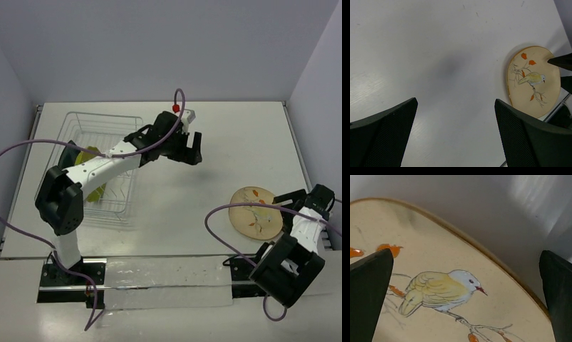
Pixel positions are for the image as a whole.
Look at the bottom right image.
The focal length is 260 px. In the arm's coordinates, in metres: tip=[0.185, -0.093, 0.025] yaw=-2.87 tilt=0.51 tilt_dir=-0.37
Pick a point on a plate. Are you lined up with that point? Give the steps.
Plate: pixel (437, 294)
Spot straight below the gripper: (469, 249)
Gap right in the image: about -0.027 m
Gap up in the image: about -0.052 m
Image right, in the arm's axes = (cos(yaw), sin(yaw)) = (cos(-2.87), sin(-2.87)) = (-0.963, -0.268)
Image up, in the arm's axes = (-sin(yaw), cos(yaw)) = (0.268, -0.963)
Move = gap right * image right + gap up * image up = -0.027 * (-0.963, -0.268) + (-0.052) * (0.268, -0.963) = (0.012, 0.057) m
Target = tip + move = (0.185, -0.093) + (0.012, 0.057) = (0.197, -0.036) m
Length of the move = sqrt(0.012^2 + 0.057^2) = 0.058 m
Lined up (within 0.02 m)? 0.058 >= 0.02, so no
